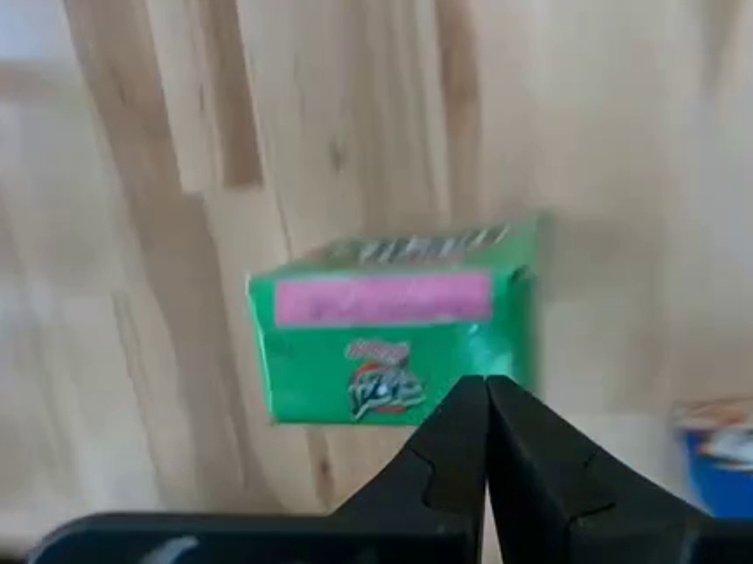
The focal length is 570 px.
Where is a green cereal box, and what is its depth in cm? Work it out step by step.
Location: (389, 316)
Opposite edges: (258, 345), (532, 314)
Span in the image = sqrt((532 - 258)**2 + (345 - 314)**2) = 276 px
Real span ~ 7.1 cm
Depth = focal length * real span / span in the image = 570 * 7.1 / 276 = 14.7 cm
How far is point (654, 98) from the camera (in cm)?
22.8
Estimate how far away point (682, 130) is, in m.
0.23
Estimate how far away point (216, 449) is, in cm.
31.5
